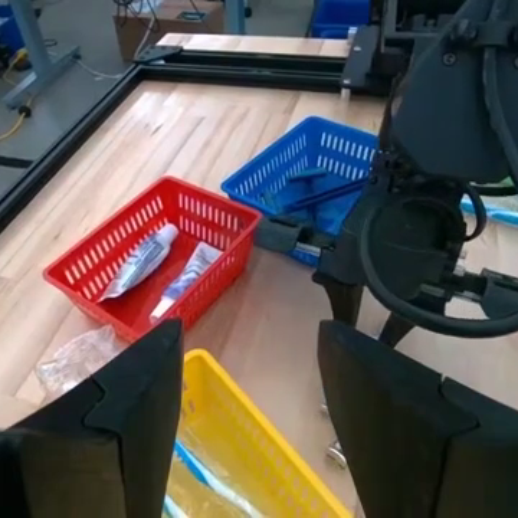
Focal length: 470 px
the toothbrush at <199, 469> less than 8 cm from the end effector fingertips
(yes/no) No
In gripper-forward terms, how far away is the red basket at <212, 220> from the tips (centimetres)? ~30.9 cm
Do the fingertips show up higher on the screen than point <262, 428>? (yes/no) Yes
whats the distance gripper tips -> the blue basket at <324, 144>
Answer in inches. ~16.4 in
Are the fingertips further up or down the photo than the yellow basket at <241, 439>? Up
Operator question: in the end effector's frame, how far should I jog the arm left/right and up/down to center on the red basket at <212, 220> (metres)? 0.010 m left / 0.052 m down
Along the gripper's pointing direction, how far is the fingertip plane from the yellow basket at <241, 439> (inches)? ~5.1 in
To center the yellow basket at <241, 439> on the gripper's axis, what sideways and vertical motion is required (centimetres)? 0.7 cm right / 13.9 cm down
